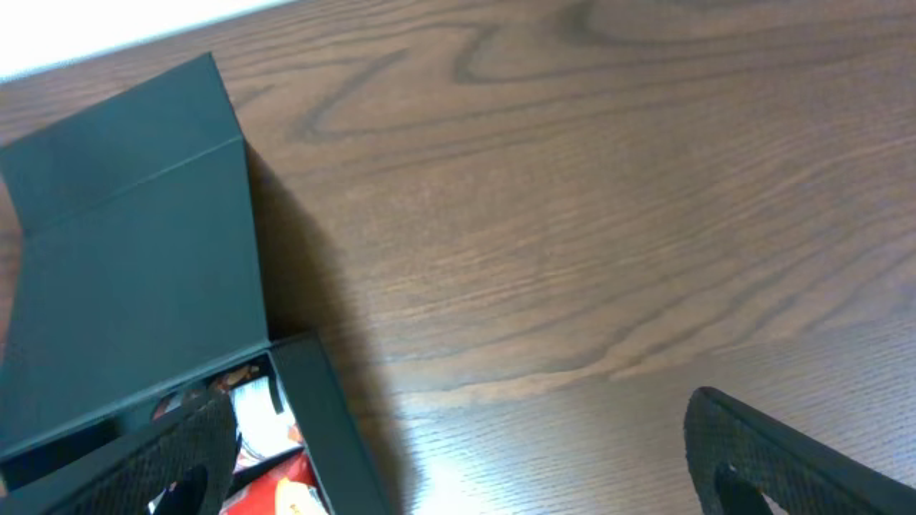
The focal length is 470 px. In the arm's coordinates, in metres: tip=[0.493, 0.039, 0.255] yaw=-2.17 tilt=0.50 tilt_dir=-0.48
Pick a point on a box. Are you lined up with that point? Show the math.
Box: at (138, 305)
Spot straight below the gripper: (477, 325)
Offset right in the picture ≈ -0.238 m
Offset up in the picture ≈ 0.014 m
Picture right, in the arm's axes = (cos(yaw), sin(yaw)) = (cos(-2.17), sin(-2.17)) = (-0.564, -0.826)
Picture up, in the arm's axes = (-sin(yaw), cos(yaw)) = (0.826, -0.564)
Move = offset right * picture right + offset up * picture up = -0.238 * (-0.564, -0.826) + 0.014 * (0.826, -0.564) = (0.146, 0.189) m
New position = tip + move = (0.493, 0.039) + (0.146, 0.189) = (0.639, 0.228) m
Length of the move = sqrt(0.146^2 + 0.189^2) = 0.239 m
Lined up (within 0.02 m)? 0.239 >= 0.02, so no
